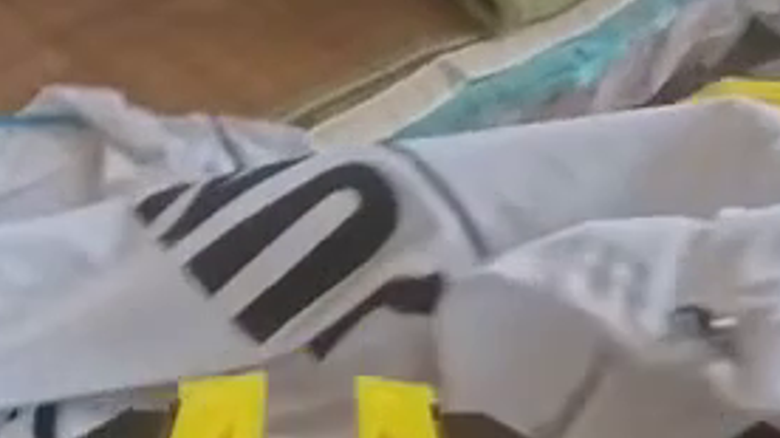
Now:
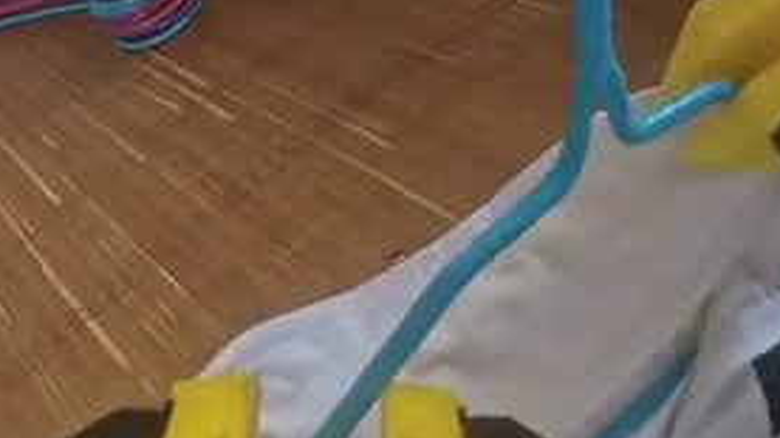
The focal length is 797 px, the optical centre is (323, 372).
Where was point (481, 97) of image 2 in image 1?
[137, 55]
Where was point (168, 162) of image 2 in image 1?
out of view
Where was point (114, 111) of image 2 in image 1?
out of view
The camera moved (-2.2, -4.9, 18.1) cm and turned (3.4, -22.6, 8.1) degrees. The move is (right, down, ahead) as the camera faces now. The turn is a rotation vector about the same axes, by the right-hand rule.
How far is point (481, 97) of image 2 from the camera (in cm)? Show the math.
Same point in image 1: (137, 55)
Lens distortion: too large to triangulate
Estimated depth ≈ 38.8 cm
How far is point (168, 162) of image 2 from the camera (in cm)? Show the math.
Same point in image 1: out of view, so can't triangulate
Estimated depth ≈ 43.7 cm
